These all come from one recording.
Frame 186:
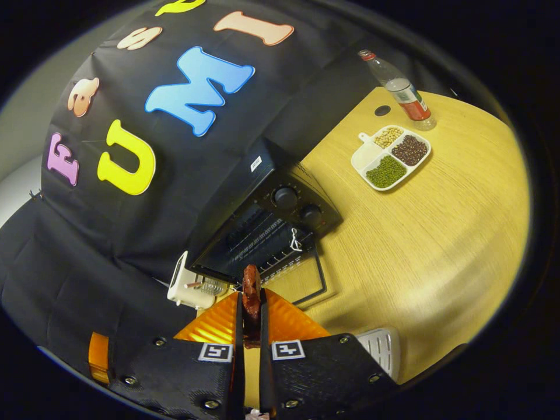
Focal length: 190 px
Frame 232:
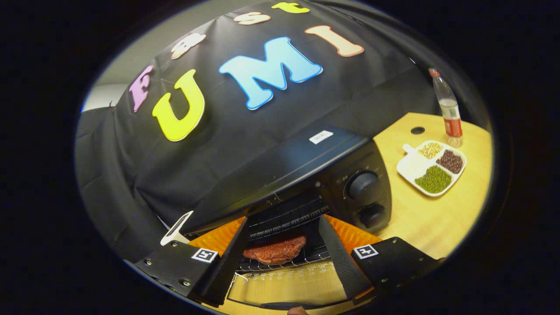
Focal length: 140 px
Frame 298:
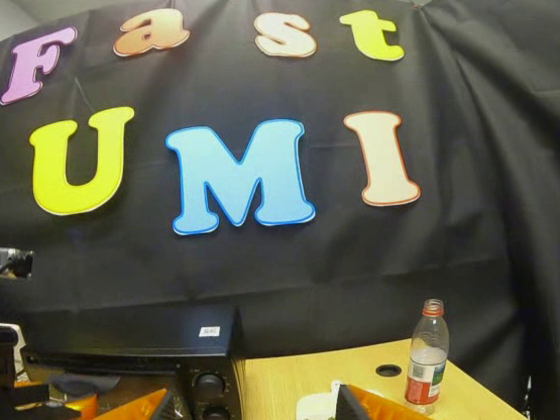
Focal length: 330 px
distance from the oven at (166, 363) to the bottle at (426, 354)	14.0 inches
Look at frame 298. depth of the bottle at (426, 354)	15.1 inches
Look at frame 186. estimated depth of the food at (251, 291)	4.5 inches
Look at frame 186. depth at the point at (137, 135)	19.5 inches
